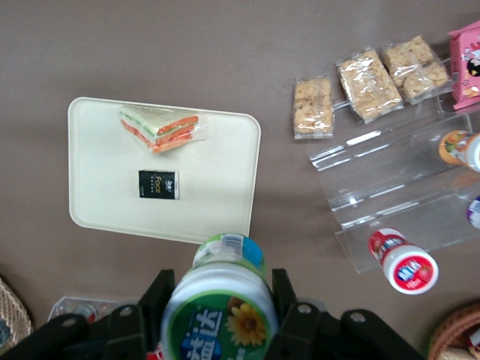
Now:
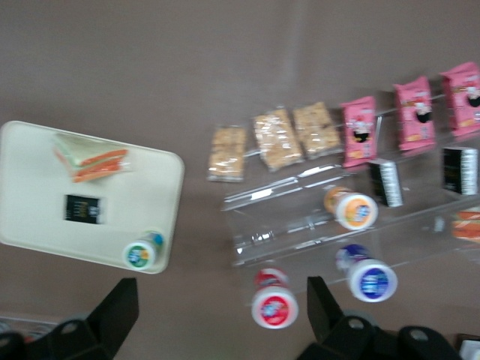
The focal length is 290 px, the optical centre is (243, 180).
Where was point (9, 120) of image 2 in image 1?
[75, 97]
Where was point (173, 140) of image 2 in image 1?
[247, 101]
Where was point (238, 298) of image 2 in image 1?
[328, 268]
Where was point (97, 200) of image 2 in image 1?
[173, 174]
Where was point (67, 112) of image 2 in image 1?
[131, 83]
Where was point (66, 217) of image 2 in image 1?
[140, 195]
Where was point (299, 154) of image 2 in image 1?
[398, 100]
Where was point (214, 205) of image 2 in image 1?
[298, 169]
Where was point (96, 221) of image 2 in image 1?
[174, 196]
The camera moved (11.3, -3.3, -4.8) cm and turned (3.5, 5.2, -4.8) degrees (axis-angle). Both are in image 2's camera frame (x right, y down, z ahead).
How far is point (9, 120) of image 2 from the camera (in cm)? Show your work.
In image 1: (75, 97)
Lens distortion: small
With the camera's turn undone = (75, 97) rotated by (-3.5, -5.2, 4.8) degrees = (49, 96)
Shift in x = 49 - 9 = 40 px
Pixels from centre = 49 - 243 = -194 px
Depth = (focal length × move right - pixels from centre × move ahead) / shift = (290 × 11.3 - (-194) × (-4.8)) / 40 = (3277 - 931.2) / 40 = 2345.8 / 40 = 58.6 cm
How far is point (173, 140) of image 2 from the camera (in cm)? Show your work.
In image 1: (247, 101)
Lens distortion: small
With the camera's turn undone = (247, 101) rotated by (-3.5, -5.2, 4.8) degrees = (227, 119)
Shift in x = 227 - 173 = 54 px
Pixels from centre = 227 - 243 = -16 px
Depth = (focal length × move right - pixels from centre × move ahead) / shift = (290 × 11.3 - (-16) × (-4.8)) / 54 = (3277 - 76.8) / 54 = 3200.2 / 54 = 59.3 cm
